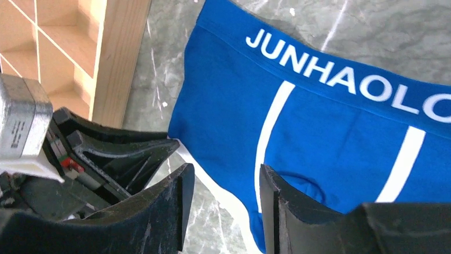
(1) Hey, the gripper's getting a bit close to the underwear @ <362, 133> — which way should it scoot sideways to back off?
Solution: left
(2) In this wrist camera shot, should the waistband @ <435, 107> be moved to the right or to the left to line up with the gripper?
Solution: left
